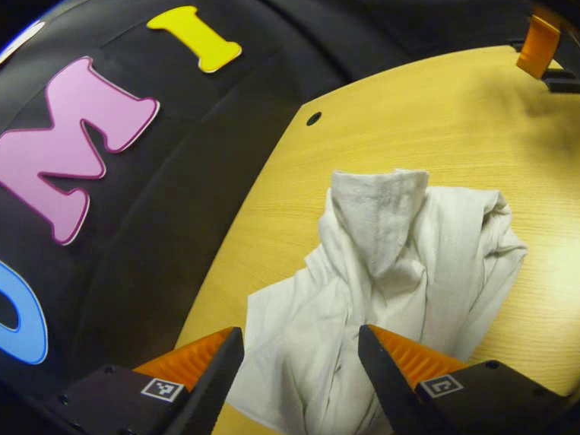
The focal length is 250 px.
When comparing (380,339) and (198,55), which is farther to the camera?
(198,55)

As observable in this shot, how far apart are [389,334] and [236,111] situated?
63.0cm

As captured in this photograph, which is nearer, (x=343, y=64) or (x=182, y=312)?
(x=182, y=312)

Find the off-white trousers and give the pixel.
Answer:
(397,278)

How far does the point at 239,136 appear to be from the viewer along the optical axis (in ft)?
1.919

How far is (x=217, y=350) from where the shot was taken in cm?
9.9

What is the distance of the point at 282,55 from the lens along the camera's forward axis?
0.642m

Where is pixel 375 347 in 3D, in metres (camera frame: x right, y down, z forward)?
(0.044, 0.077, 0.104)

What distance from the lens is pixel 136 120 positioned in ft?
1.293

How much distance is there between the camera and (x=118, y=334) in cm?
36.7

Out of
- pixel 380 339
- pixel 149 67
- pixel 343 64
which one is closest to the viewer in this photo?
pixel 380 339

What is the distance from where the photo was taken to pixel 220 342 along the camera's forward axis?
108 millimetres

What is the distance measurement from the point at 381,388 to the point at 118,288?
51.5 cm

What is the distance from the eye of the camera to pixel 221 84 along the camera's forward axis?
0.527m

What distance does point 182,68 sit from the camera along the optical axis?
440 millimetres

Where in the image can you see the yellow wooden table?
(481, 134)

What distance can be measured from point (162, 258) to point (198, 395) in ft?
1.591

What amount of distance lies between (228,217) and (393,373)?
0.560 metres

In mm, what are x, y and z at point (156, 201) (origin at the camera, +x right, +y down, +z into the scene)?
(-281, -38, 458)
